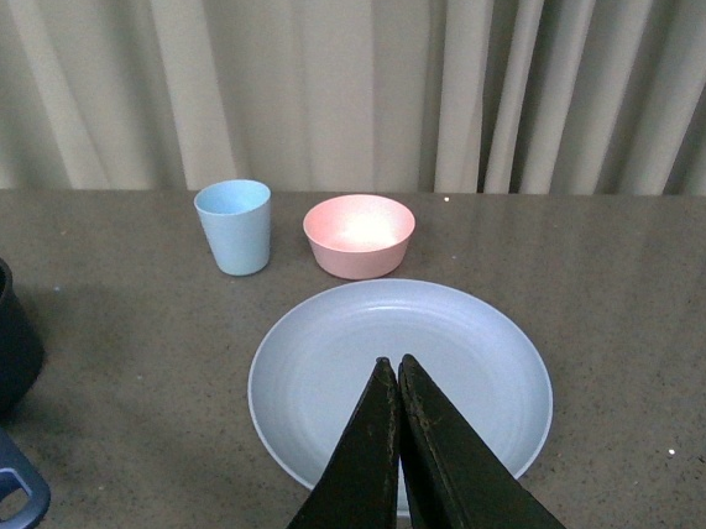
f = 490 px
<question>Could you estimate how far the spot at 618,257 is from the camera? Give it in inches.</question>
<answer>approx. 21.8 inches</answer>
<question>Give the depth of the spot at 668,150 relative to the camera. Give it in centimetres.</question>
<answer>approx. 63.1 centimetres</answer>
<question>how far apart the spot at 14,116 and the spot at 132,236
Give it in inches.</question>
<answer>approx. 11.2 inches</answer>
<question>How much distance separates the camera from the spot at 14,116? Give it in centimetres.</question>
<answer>approx. 68.7 centimetres</answer>
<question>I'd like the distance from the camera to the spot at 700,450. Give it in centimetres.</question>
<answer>approx. 34.9 centimetres</answer>
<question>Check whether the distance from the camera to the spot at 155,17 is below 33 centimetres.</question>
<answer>no</answer>
